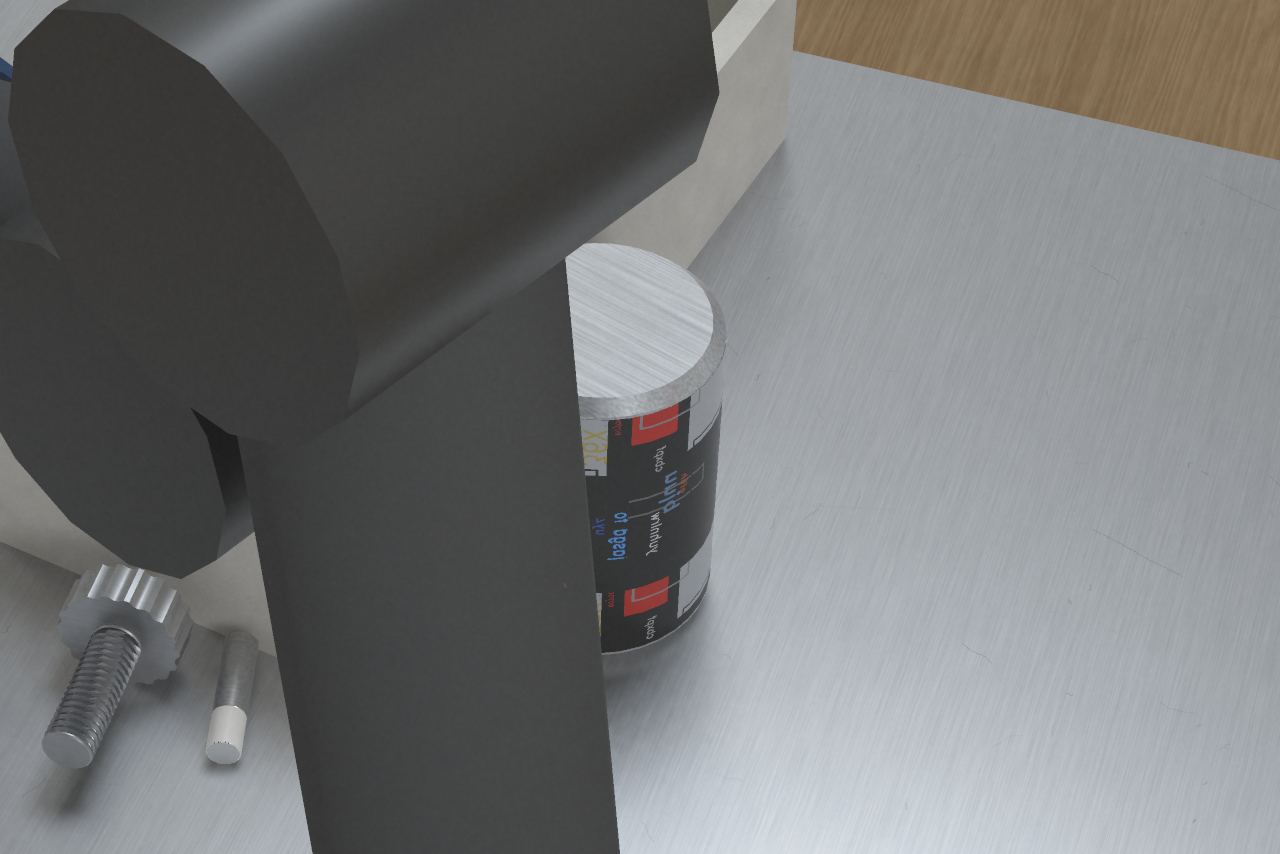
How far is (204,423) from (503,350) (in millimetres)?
85

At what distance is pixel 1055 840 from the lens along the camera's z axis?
971mm

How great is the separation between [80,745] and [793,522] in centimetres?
24.3

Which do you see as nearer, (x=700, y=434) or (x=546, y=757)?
(x=546, y=757)

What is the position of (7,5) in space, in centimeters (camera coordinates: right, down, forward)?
(-23.6, -15.7, 123.5)

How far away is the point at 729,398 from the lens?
1098 mm

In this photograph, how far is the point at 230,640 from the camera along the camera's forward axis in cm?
100.3

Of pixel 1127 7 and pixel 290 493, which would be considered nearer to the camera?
pixel 290 493

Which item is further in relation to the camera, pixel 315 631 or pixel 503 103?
pixel 315 631

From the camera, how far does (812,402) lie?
109.8 cm

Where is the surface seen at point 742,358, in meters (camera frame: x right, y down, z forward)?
(0.034, -0.023, 1.112)

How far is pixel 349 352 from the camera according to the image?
0.436 meters

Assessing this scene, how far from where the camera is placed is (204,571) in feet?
3.282

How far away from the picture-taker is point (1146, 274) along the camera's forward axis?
1.149 meters

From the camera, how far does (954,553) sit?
3.451ft

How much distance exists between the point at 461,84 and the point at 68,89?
5.5cm

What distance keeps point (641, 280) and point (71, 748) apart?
214 millimetres
